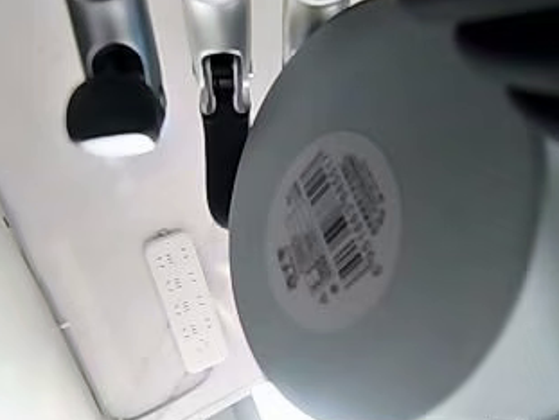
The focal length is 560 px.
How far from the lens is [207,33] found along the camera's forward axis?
139 millimetres

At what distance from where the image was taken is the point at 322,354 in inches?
4.08

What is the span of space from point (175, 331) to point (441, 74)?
78.4 centimetres

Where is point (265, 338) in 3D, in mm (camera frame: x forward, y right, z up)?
(119, -3, -28)

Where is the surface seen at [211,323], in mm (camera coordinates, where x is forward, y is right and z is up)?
(843, -106, -174)

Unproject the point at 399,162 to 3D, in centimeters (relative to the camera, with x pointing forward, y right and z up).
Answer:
(9.2, 2.0, 0.8)

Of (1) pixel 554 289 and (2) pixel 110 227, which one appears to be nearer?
(1) pixel 554 289

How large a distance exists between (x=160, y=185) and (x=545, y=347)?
0.750 meters

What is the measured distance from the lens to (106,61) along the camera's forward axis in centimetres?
12.8

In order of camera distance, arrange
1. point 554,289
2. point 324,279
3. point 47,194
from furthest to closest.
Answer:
point 47,194, point 324,279, point 554,289

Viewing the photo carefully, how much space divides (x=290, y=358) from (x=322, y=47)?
0.063 metres

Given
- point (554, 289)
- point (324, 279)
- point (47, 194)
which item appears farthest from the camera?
point (47, 194)

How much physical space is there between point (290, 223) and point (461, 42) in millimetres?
57

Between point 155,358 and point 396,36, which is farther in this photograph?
point 155,358

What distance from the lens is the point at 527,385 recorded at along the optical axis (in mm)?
86

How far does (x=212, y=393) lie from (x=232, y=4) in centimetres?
82.4

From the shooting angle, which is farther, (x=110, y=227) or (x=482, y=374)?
(x=110, y=227)

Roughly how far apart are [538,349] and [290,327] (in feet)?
0.156

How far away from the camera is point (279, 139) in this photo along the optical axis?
121mm

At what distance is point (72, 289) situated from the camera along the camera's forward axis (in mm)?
766

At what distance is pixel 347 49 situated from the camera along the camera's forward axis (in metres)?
0.106

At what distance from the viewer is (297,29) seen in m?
0.131

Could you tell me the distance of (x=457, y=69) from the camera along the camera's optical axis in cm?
8.6
